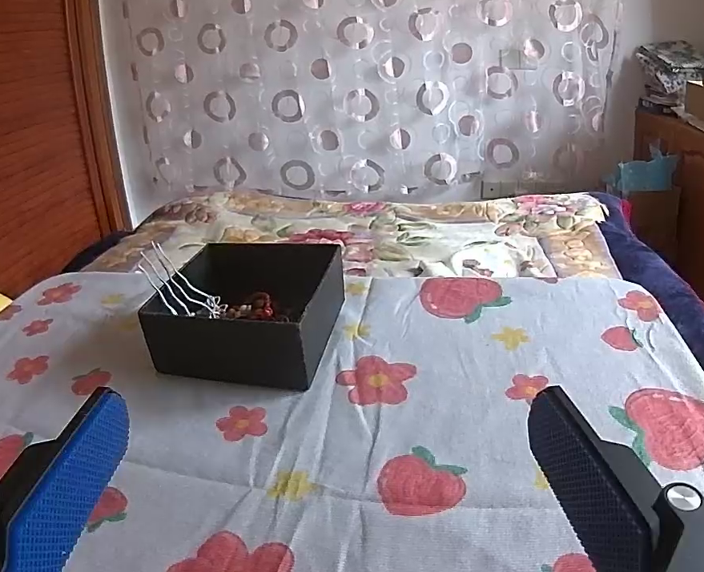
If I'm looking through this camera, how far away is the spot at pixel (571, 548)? It's 8.1 inches away.
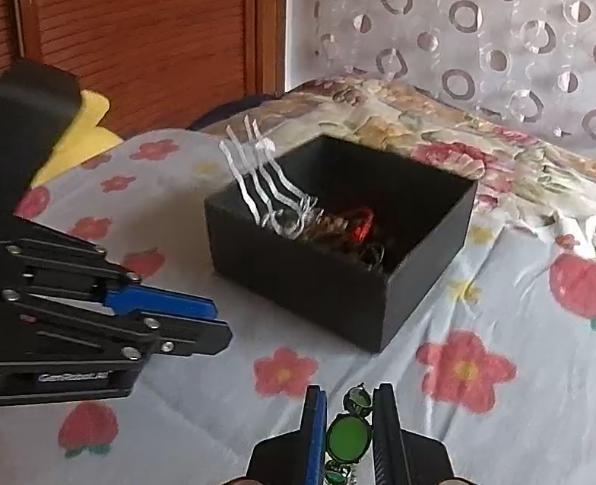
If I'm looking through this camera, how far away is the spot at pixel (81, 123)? It's 27.9 inches away.
